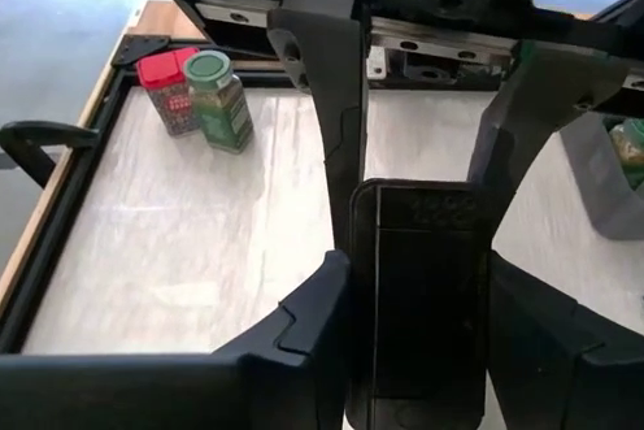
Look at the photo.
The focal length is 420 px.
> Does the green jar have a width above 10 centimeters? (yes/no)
no
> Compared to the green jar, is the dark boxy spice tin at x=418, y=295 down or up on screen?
down
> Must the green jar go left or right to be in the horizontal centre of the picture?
right
